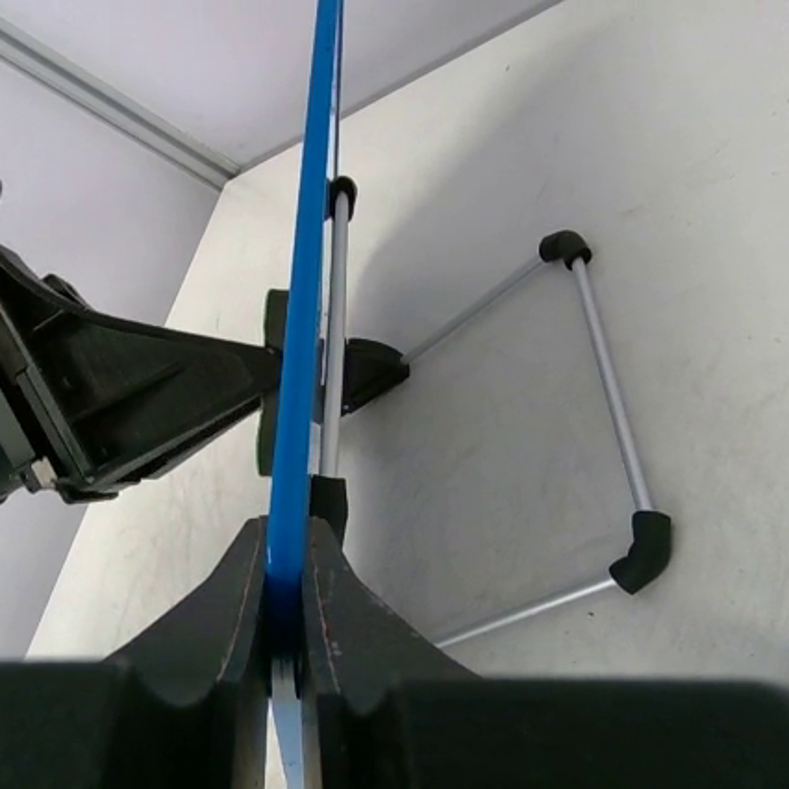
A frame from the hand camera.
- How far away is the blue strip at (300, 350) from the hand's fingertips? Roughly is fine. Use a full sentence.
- The distance separating the blue strip at (300, 350) from the fingertips is 0.04 m.
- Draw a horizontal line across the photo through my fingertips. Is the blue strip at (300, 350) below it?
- No.
